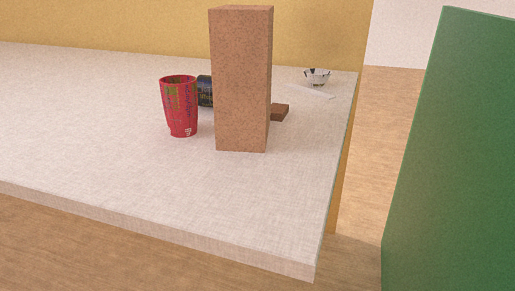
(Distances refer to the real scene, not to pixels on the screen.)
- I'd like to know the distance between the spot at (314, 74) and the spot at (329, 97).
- about 9.9 centimetres
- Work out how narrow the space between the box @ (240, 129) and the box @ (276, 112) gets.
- about 0.8 centimetres
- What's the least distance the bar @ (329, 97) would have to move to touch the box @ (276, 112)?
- about 14.4 centimetres
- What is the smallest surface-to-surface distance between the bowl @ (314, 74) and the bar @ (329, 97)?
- about 2.1 centimetres
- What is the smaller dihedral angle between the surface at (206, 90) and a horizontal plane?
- about 70°
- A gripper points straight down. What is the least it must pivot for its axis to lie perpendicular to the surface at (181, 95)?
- about 89°
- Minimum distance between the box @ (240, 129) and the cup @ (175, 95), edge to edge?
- about 4.6 centimetres
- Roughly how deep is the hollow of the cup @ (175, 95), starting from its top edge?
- about 9.8 centimetres
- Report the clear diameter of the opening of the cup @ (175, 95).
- about 6.2 centimetres
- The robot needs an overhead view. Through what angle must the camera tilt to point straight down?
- about 63°
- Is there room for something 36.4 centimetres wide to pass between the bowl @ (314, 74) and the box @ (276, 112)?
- no
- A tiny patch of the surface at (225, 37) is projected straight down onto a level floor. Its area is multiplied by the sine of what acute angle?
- about 0°
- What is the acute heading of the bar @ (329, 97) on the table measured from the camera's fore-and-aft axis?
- about 41°
